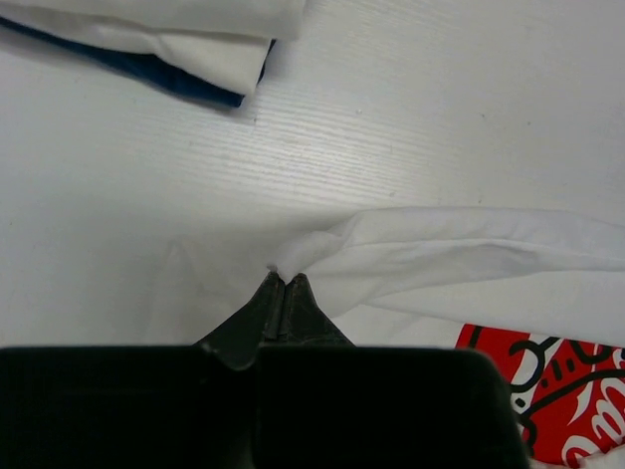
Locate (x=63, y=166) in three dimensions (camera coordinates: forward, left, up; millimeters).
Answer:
(242, 158, 43)

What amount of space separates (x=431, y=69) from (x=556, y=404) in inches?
11.22

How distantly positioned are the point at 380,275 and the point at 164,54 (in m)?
0.183

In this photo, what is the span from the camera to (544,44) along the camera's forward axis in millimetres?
291

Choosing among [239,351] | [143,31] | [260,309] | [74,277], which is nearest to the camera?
[239,351]

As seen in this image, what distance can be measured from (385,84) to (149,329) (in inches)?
9.18

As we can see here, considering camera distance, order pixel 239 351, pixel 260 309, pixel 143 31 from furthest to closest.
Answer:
pixel 143 31
pixel 260 309
pixel 239 351

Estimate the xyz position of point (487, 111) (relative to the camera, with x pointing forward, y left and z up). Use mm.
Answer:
(288, -128, 90)

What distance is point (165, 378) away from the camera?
0.106 ft

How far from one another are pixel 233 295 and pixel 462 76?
22.5 centimetres

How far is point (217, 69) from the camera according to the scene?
20.7 centimetres

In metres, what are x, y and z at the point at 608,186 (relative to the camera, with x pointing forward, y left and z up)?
(0.311, -0.233, 0.038)

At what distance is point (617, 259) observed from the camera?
1.022 feet

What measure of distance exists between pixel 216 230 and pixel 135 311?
0.249 ft

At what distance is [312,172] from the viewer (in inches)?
10.63

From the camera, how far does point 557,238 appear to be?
29.4 cm

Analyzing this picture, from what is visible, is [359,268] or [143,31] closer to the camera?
[143,31]

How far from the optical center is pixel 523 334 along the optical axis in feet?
1.009

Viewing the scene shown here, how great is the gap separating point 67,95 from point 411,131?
22.8 centimetres

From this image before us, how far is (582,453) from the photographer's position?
0.329 m

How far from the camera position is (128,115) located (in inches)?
9.68

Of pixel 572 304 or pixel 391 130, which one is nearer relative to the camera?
pixel 391 130
